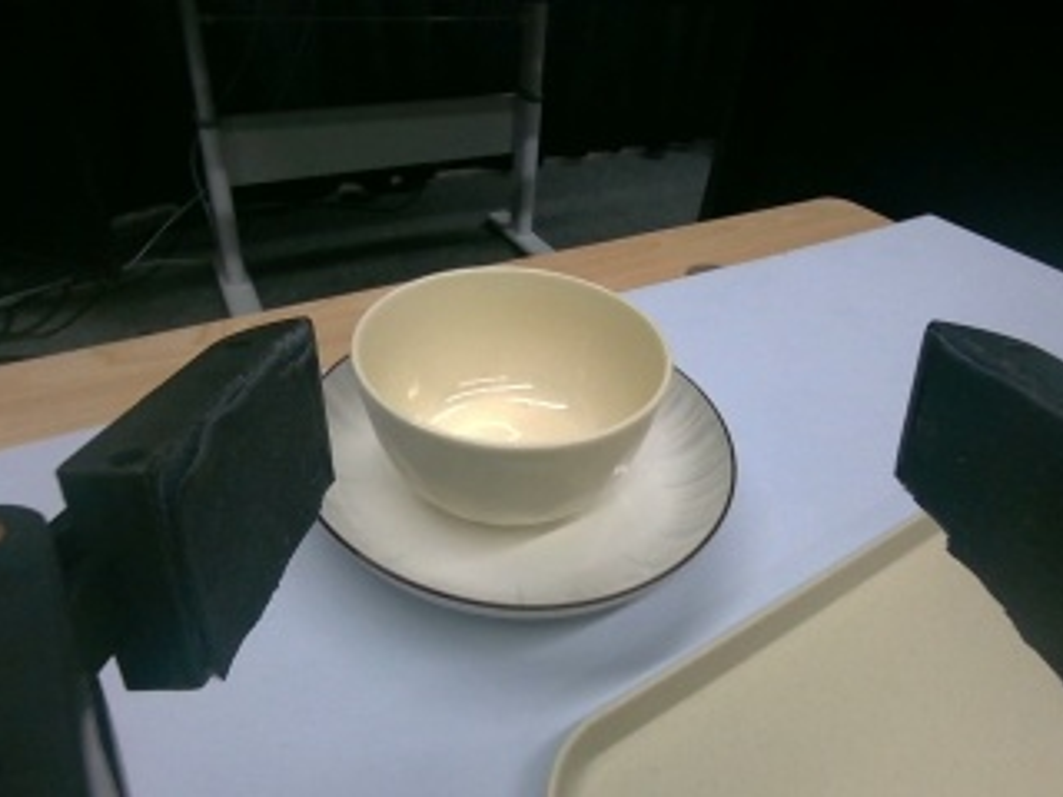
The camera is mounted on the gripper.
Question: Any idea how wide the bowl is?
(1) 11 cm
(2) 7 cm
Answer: 1

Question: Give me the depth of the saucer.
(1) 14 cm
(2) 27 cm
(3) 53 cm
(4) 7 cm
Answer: 2

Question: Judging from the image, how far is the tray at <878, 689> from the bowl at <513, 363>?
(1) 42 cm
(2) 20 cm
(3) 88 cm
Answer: 2

